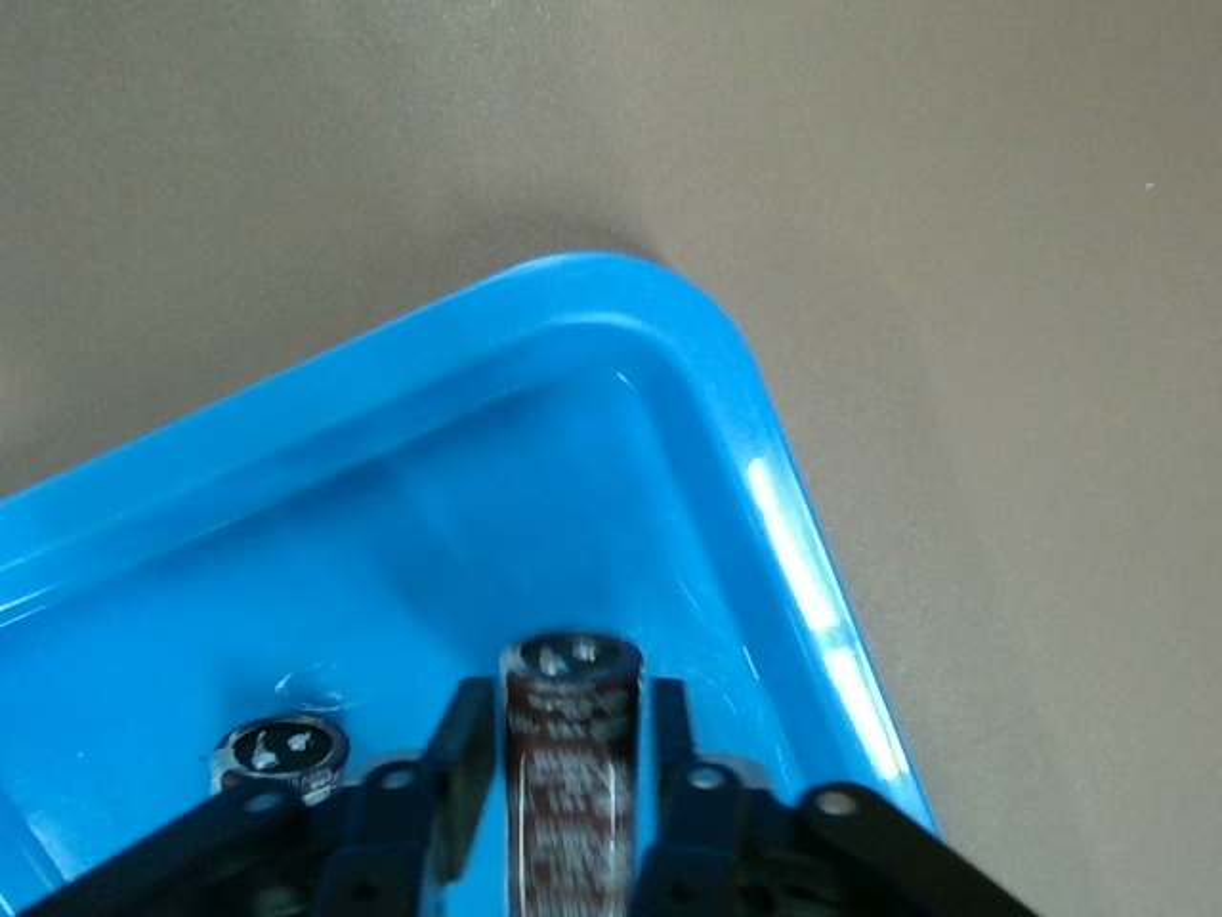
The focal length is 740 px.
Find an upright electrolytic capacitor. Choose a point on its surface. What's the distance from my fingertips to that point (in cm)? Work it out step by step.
Where the fingertips would meet: at (570, 746), depth ≈ 16.4 cm
Upright electrolytic capacitor: at (568, 755), depth ≈ 14.2 cm
Forward = object depth - fingertip depth = 14.2 - 16.4 = -2.2 cm
Right of the fingertips ≈ 0.1 cm
Down from the fingertips ≈ -0.7 cm
Total distance = √(forward² + right² + down²) = √((-2.2)² + 0.1² + (-0.7)²) = 2.3 cm
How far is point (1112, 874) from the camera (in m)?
0.208
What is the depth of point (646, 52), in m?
0.163
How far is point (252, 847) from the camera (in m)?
0.101
